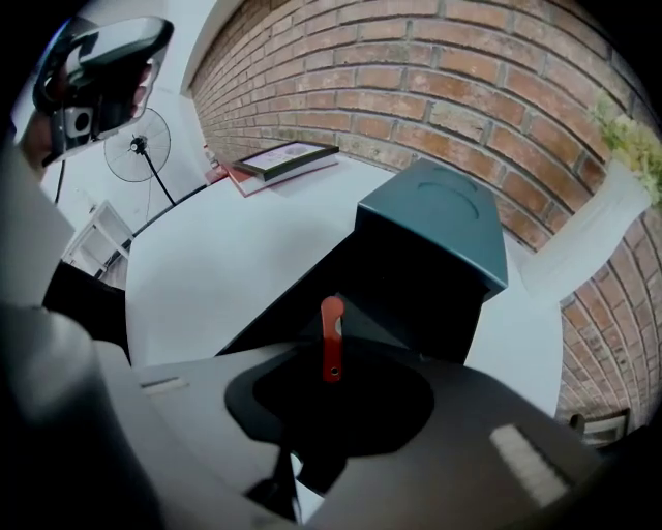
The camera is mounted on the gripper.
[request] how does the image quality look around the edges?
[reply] dark corners with fisheye distortion
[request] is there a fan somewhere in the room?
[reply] yes, there is
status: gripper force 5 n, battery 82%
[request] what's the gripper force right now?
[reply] 5 n
[request] The surface at <313, 213> — depth?
[reply] 0.242 m
[request] how far is the surface at <279, 274> from the red utility knife at pixel <331, 340> in real life
[reply] 0.106 m
[request] Tell me: the red utility knife at pixel <331, 340> or the surface at <401, 123>, which is nearer the camera?
[reply] the red utility knife at pixel <331, 340>
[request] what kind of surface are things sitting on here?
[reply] they're on a white tabletop next to a brick wall.
